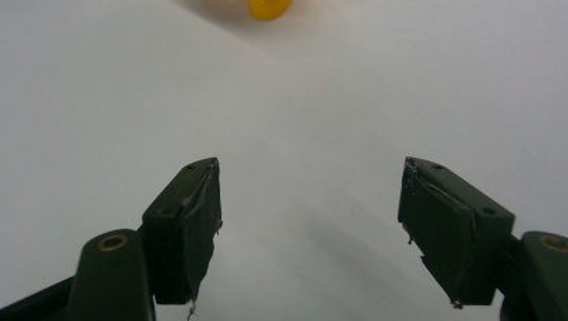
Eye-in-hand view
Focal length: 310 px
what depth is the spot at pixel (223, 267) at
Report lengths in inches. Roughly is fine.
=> 6 inches
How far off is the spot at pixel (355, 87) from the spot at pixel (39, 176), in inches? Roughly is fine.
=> 8 inches
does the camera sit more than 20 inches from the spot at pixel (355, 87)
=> nope
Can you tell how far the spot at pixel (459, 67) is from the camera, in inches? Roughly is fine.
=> 8 inches
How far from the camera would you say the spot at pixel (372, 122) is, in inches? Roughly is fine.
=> 7 inches
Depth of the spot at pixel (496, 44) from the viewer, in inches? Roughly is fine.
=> 8 inches
